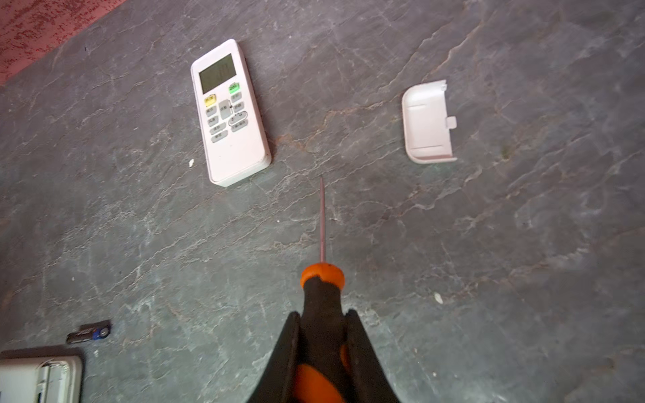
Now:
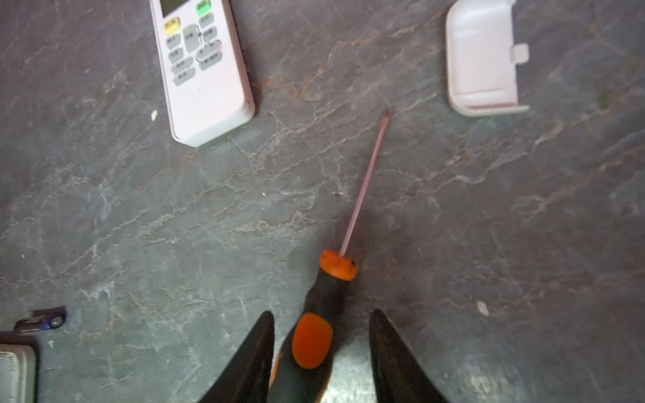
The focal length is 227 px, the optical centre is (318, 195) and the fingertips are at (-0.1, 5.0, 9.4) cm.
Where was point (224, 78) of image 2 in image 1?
[249, 138]
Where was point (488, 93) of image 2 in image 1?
[433, 148]
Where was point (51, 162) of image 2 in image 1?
[103, 200]
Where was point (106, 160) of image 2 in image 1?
[150, 198]
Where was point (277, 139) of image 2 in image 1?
[288, 180]
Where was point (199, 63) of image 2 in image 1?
[230, 127]
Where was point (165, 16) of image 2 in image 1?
[205, 93]
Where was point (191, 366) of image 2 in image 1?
[220, 361]
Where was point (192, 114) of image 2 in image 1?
[225, 164]
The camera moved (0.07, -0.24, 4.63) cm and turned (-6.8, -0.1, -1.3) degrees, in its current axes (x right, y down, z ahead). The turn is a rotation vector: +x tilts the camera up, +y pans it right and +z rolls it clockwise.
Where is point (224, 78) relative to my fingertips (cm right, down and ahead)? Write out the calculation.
Match in image 1: (249, 138)
Lens distortion: small, but non-square pixels can throw off triangulation
Estimated depth ≈ 13.5 cm
Right of the camera ≈ -5.6 cm
Down from the camera ≈ -6.5 cm
From the fingertips = (right, down, depth) - fingertips = (-5.6, -6.5, 13.5) - (-0.1, 5.0, 9.4) = (-5.5, -11.5, 4.1) cm
Is that point where the fingertips would close? no
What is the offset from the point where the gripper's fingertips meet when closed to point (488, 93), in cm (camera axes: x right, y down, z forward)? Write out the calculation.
Match in image 1: (433, 148)
Lens distortion: small
Without the rotation = (433, 148) rotated by (6.8, 0.1, 1.3) degrees = (439, 122)
Parallax in x = 439 - 488 = -49 px
Pixels from centre = 439 - 318 = 121 px
Depth = (focal length * move right - pixels from centre * move ahead) / parallax = (227 * 0.07 - 121 * 4.63) / (-49) = (15.89 - 560.23) / (-49) = -544.34 / (-49) = 11.1 cm
Right of the camera ≈ 8.3 cm
Down from the camera ≈ -4.7 cm
From the fingertips = (right, down, depth) - fingertips = (8.3, -4.7, 11.1) - (-0.1, 5.0, 9.4) = (8.4, -9.7, 1.7) cm
Is that point where the fingertips would close? no
